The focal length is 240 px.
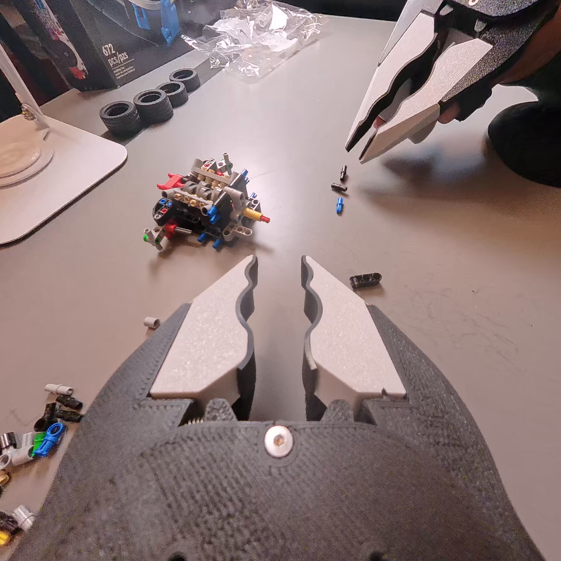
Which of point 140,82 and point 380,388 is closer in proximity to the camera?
point 380,388

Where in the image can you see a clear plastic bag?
[255, 39]

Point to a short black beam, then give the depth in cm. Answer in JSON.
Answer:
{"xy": [365, 279], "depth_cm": 18.6}

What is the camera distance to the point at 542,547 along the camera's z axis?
11.5cm

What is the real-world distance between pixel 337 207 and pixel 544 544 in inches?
9.36

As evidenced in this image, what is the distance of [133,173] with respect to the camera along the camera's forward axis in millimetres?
267

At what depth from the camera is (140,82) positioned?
14.77 inches

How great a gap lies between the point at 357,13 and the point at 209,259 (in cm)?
62.7

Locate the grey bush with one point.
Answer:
[152, 321]

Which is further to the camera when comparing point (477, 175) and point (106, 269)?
point (477, 175)

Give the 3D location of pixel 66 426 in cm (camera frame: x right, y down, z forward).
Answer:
(-13.5, 9.2, 14.9)

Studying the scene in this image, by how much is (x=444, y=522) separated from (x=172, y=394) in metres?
0.062

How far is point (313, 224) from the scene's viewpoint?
0.220 meters

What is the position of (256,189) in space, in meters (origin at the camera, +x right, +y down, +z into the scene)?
(-0.025, -0.095, 0.246)

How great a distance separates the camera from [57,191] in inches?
9.93

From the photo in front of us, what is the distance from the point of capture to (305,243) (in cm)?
21.0

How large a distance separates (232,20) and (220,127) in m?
0.290

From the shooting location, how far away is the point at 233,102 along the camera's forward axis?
33.2cm

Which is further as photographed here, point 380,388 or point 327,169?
point 327,169

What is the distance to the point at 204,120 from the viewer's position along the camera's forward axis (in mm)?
313
